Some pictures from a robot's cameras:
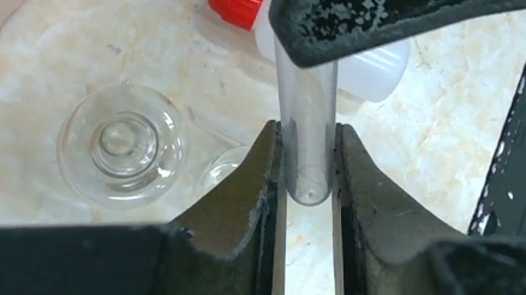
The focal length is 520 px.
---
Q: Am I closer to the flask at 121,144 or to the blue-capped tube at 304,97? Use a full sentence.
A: Relative to the fingertips, the closer of the flask at 121,144 and the blue-capped tube at 304,97 is the blue-capped tube.
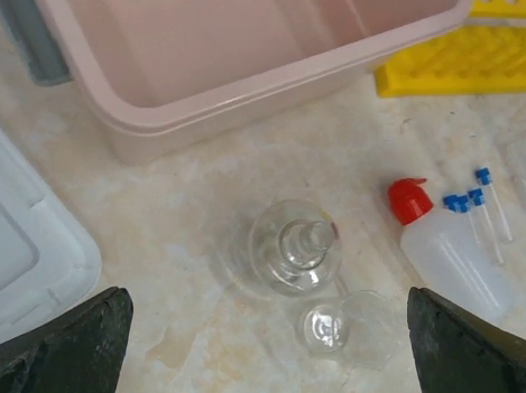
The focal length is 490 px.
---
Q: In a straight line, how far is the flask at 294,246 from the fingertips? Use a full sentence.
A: The distance from the fingertips to the flask at 294,246 is 21.1 cm.
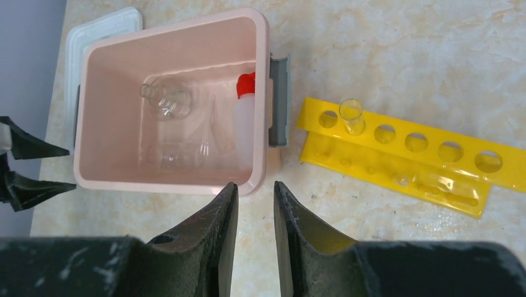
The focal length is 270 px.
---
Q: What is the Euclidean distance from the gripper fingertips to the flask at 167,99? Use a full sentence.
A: Measured at the fingertips, my distance to the flask at 167,99 is 37.0 cm.
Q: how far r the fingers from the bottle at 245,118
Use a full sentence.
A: The Euclidean distance from the gripper fingertips to the bottle at 245,118 is 25.3 cm.
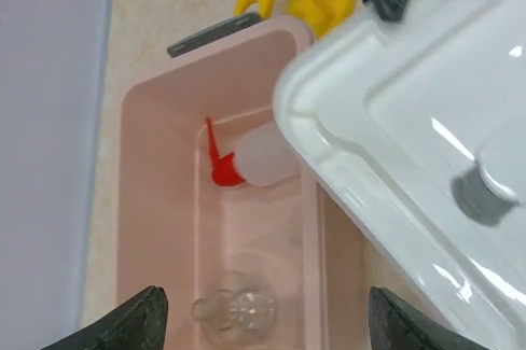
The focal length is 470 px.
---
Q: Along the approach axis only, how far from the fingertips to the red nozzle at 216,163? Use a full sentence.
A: Along the gripper's pointing direction, the red nozzle at 216,163 lies ahead of the fingertips by 30.9 cm.
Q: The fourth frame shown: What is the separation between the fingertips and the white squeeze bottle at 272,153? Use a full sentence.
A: Distance from the claw tips to the white squeeze bottle at 272,153 is estimated at 32.5 cm.
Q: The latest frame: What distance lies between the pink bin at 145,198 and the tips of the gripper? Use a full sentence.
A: The pink bin at 145,198 is located 33.5 cm from the end effector's fingertips.
